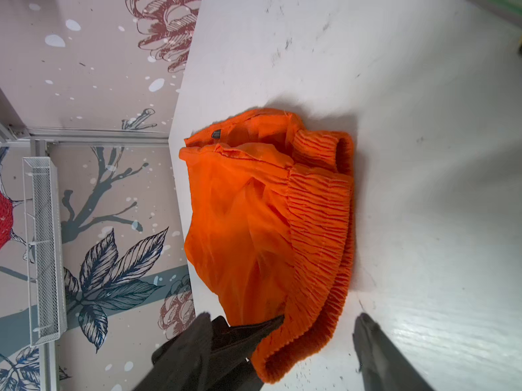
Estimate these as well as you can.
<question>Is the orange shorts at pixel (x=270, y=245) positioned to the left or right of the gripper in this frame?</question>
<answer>Left, judging by the image.</answer>
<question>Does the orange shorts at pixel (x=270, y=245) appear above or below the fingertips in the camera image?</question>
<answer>The orange shorts at pixel (x=270, y=245) appears above the fingertips in the camera image.</answer>
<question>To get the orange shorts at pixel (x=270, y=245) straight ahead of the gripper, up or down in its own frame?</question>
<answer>Move the gripper down.</answer>
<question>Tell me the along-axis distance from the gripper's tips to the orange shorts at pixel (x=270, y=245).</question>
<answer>The orange shorts at pixel (x=270, y=245): 4.8 in.</answer>
